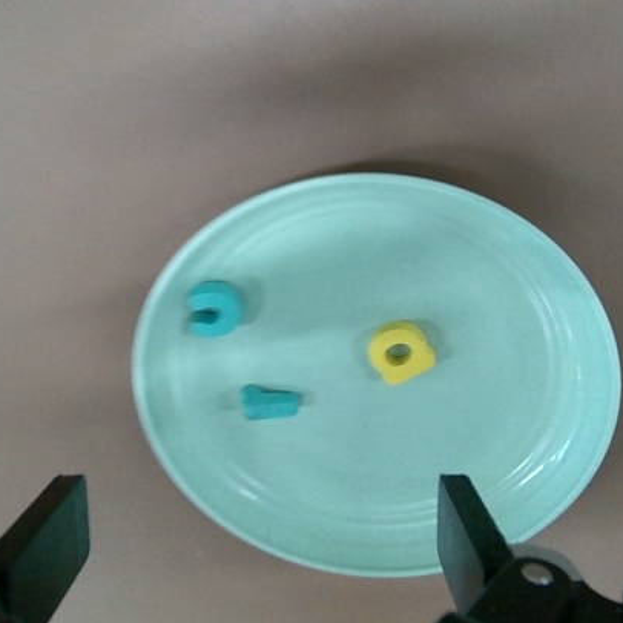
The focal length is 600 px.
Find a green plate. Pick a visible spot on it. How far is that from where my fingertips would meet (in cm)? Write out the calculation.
Where the fingertips would meet: pixel (265, 487), depth ≈ 16.4 cm
Green plate: pixel (344, 255), depth ≈ 24.6 cm
Ahead = object depth − fingertip depth = 24.6 − 16.4 = 8.2 cm
Right of the fingertips ≈ 2.8 cm
Down from the fingertips ≈ -6.5 cm
Straight-line distance = √(ahead² + right² + down²) = √(8.2² + 2.8² + (-6.5)²) = 10.8 cm
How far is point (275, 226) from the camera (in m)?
0.24
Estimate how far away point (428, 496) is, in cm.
28.5
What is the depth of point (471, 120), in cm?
22.5
